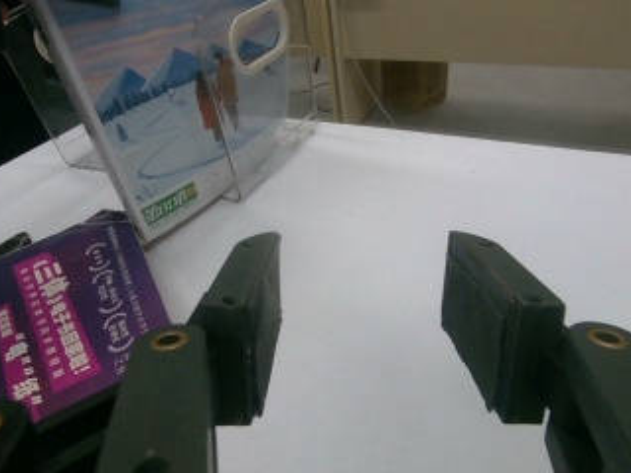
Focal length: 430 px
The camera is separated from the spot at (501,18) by 1.3 m.
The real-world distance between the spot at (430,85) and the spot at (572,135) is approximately 0.6 m.
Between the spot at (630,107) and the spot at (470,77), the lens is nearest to the spot at (630,107).
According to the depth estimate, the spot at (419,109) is 1.9 m from the camera.
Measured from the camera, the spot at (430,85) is 1.9 m away.
